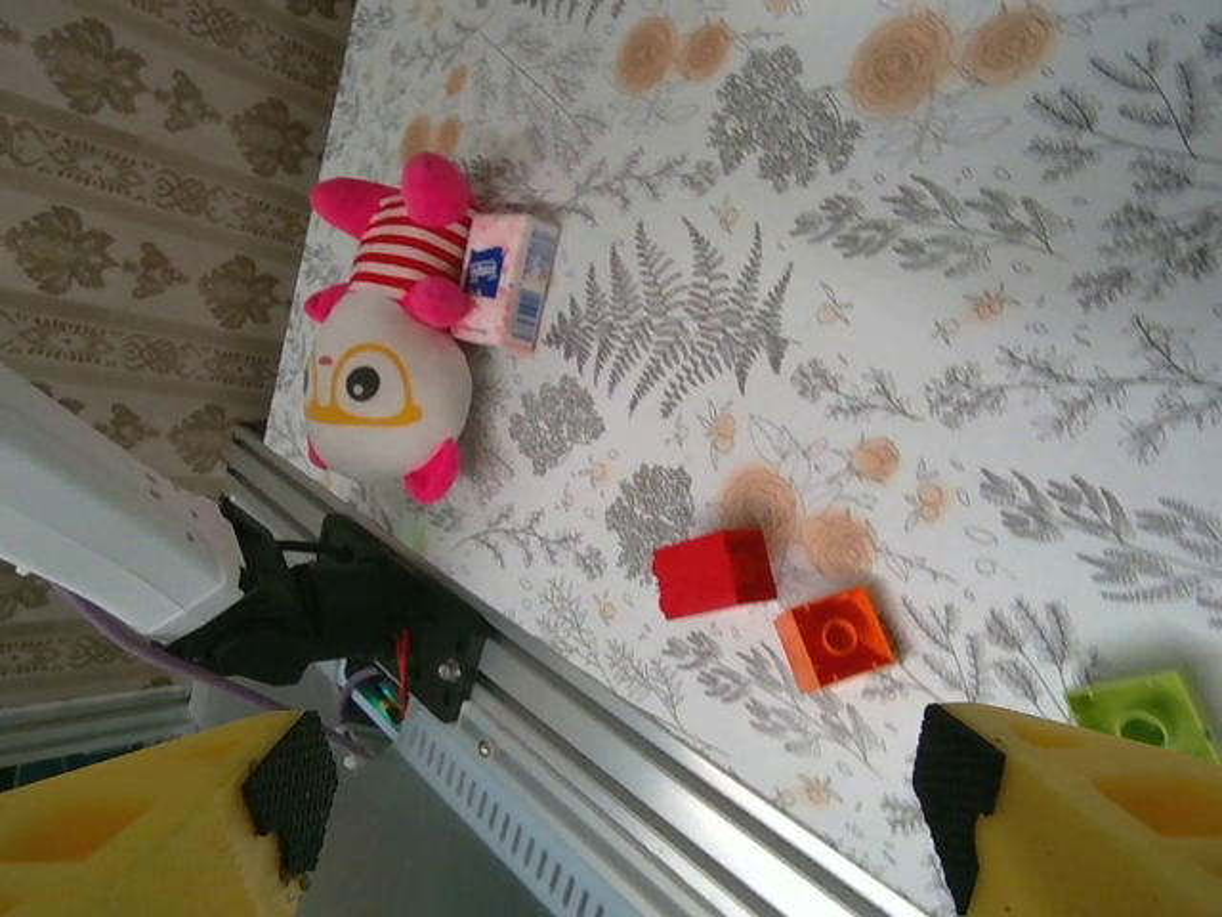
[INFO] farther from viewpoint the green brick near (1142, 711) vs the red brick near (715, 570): The red brick.
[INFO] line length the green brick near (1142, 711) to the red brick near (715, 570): 14.8 cm.
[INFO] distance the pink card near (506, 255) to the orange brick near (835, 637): 26.7 cm.
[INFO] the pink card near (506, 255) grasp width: 5.3 cm.
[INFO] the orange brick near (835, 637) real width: 3.8 cm.
